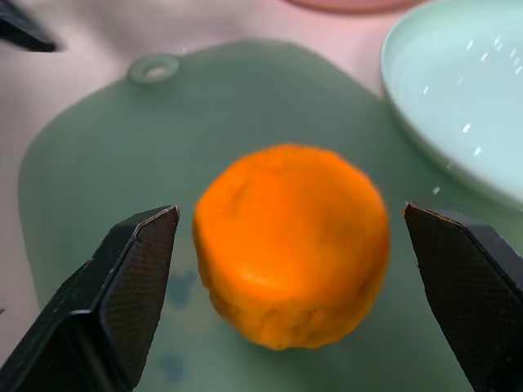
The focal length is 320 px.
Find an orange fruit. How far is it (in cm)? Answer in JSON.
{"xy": [292, 242], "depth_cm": 8.1}
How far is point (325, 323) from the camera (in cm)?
8.1
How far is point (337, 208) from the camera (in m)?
0.09
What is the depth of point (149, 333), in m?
0.07
